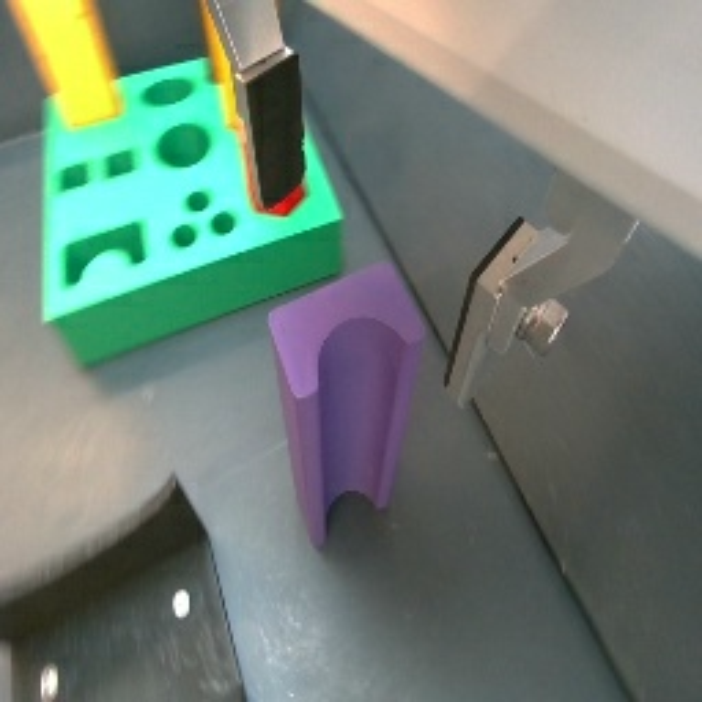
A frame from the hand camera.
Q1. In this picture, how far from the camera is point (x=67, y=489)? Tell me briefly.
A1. 30.2 centimeters.

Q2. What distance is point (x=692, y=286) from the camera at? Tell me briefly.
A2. Around 24.4 centimeters.

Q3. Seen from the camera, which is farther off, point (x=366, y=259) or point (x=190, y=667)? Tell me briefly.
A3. Point (x=366, y=259).

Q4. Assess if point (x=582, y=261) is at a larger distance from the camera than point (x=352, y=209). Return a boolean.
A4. False

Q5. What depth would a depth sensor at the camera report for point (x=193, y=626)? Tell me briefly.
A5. 25.9 centimeters from the camera.

